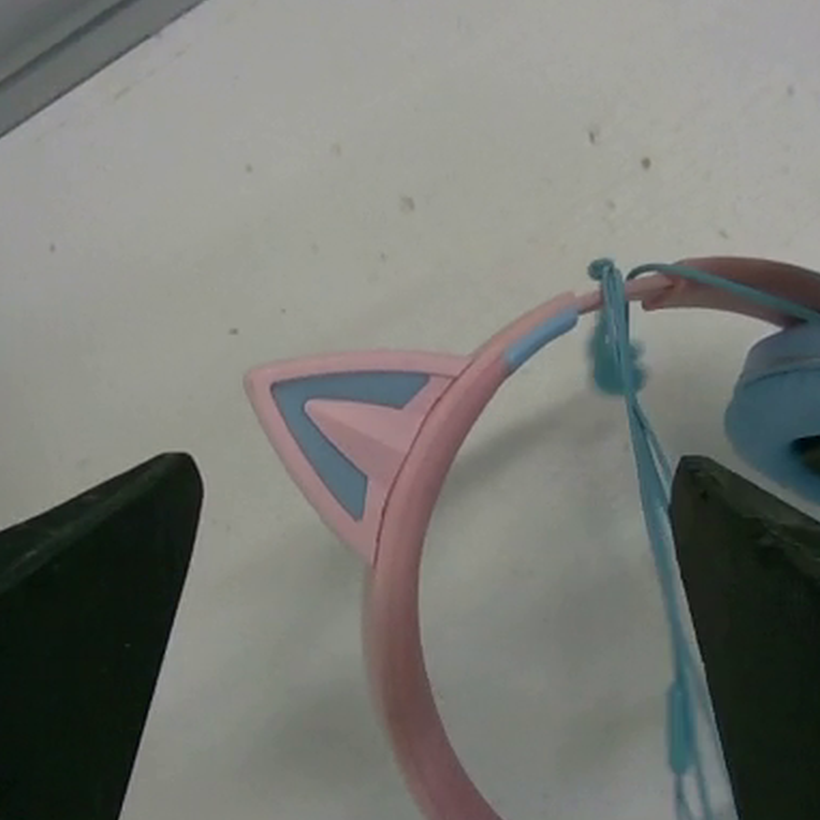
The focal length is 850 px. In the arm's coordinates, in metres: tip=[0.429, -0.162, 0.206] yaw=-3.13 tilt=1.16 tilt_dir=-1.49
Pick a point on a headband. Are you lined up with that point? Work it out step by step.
Headband: at (393, 606)
Where the gripper would land if lowered straight down: (533, 540)
Offset right in the picture ≈ -0.015 m
Offset up in the picture ≈ -0.025 m
Picture right, in the arm's axes = (cos(yaw), sin(yaw)) = (cos(-3.13), sin(-3.13)) = (-1.000, -0.012)
Picture up, in the arm's axes = (-sin(yaw), cos(yaw)) = (0.012, -1.000)
Move = offset right × picture right + offset up × picture up = -0.015 × (-1.000, -0.012) + (-0.025) × (0.012, -1.000) = (0.015, 0.025) m
Target = tip + move = (0.429, -0.162) + (0.015, 0.025) = (0.444, -0.137) m
Length of the move = √(0.015² + 0.025²) = 0.029 m
Lined up (within 0.02 m)? 0.029 ≥ 0.02, so no
